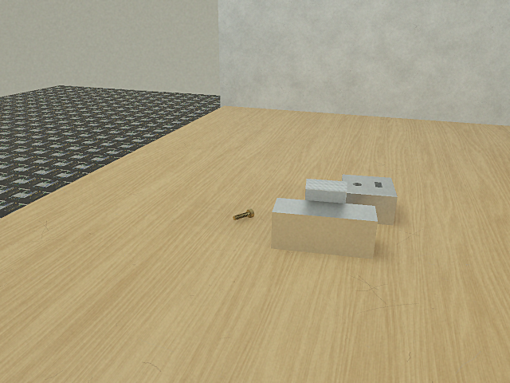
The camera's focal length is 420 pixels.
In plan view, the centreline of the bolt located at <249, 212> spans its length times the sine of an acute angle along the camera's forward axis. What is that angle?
36 degrees
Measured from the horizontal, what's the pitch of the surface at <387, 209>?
90 degrees
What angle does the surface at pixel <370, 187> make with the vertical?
89 degrees
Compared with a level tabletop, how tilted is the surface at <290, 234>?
90 degrees
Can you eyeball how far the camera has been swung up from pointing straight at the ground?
67 degrees
